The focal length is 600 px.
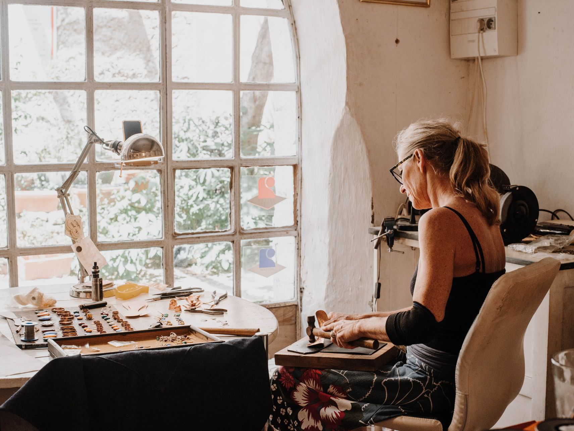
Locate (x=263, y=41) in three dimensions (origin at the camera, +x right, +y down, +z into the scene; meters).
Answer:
(-0.14, -1.05, 3.64)

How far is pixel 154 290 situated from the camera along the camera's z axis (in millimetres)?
2750

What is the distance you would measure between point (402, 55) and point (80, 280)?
212 centimetres

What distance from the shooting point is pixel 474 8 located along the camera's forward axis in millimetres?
3356

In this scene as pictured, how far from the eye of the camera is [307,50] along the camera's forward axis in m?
3.64

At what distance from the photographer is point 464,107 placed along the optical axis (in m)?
3.65

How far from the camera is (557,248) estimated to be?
105 inches

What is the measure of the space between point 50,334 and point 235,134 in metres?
1.86

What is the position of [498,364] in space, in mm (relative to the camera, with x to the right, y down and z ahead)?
(640, 450, 1837)

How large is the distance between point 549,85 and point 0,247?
3022mm

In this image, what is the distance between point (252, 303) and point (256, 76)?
5.38 ft

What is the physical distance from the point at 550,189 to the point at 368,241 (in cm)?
100

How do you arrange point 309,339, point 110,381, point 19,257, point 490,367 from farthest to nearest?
point 19,257, point 309,339, point 490,367, point 110,381

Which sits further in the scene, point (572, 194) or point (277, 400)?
point (572, 194)

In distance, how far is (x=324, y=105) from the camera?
11.6ft

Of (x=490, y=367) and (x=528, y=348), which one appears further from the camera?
(x=528, y=348)

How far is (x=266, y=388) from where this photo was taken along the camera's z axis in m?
1.58

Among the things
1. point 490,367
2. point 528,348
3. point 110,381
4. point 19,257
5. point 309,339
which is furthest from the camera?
point 19,257

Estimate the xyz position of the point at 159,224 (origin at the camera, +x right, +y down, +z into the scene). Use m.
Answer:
(-0.75, 0.05, 3.52)

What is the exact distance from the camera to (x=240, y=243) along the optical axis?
374cm

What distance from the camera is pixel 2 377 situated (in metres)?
1.72

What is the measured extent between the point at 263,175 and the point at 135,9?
3.93ft

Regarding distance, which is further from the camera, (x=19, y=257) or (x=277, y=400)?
(x=19, y=257)
